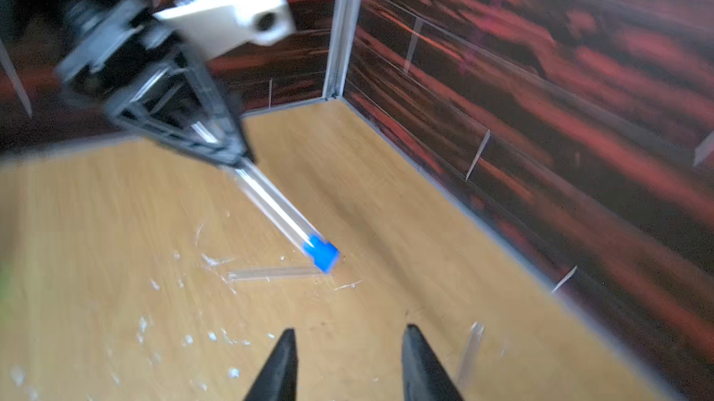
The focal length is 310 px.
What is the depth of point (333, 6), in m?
0.775
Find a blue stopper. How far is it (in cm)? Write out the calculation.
Position in the image: (320, 250)
Endpoints: (308, 243), (335, 264)
Size in the image = √((335 − 308)² + (264 − 243)²) = 34 px
Physical size ≈ 2.0 cm
Depth = focal length × physical size / size in the image = 310 × 2.0 / 34 = 18.2 cm
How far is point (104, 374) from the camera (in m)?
0.340
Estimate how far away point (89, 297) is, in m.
0.396
